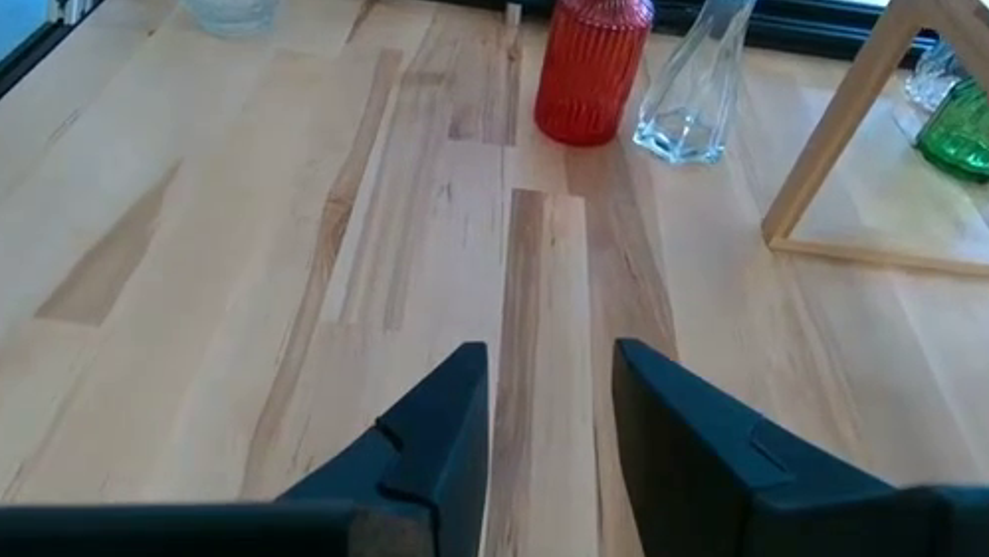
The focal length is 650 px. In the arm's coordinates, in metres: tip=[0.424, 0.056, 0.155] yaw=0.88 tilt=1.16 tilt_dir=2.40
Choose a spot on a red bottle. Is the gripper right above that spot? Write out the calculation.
Red bottle: at (601, 22)
Spot straight below the gripper: below the picture
Gap right in the picture ≈ 0.059 m
Gap up in the picture ≈ 0.293 m
Picture right, in the arm's axes = (cos(yaw), sin(yaw)) = (cos(0.88), sin(0.88)) = (0.637, 0.771)
Picture up, in the arm's axes = (-sin(yaw), cos(yaw)) = (-0.771, 0.637)
Move = gap right × picture right + gap up × picture up = 0.059 × (0.637, 0.771) + 0.293 × (-0.771, 0.637) = (-0.188, 0.232) m
New position = tip + move = (0.424, 0.056) + (-0.188, 0.232) = (0.236, 0.288) m
Length of the move = √((-0.188)² + 0.232²) = 0.299 m
Lined up (within 0.02 m)? 0.299 ≥ 0.02, so no
